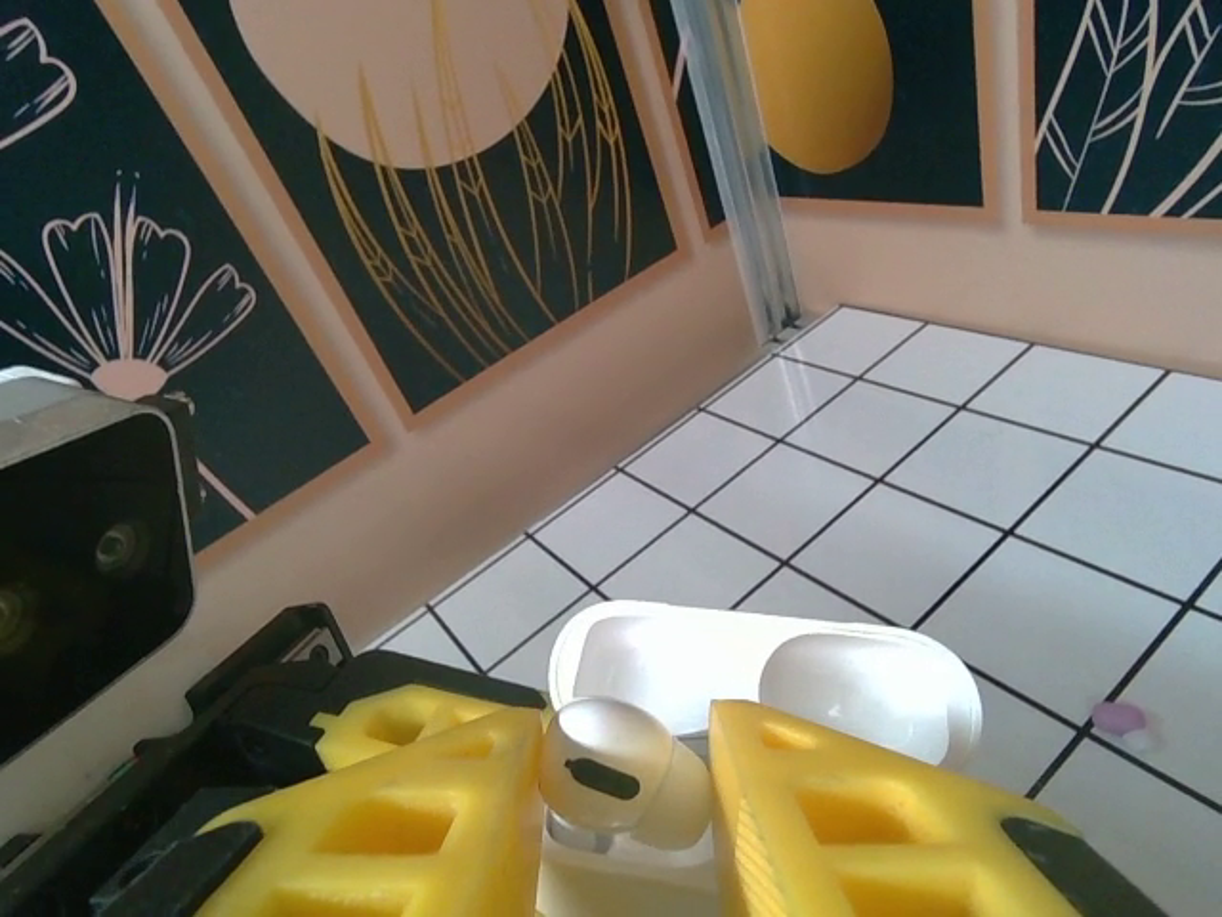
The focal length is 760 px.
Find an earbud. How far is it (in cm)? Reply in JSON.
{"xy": [617, 774], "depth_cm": 8.4}
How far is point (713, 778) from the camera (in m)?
0.088
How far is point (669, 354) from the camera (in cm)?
77.4
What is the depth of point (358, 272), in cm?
58.0
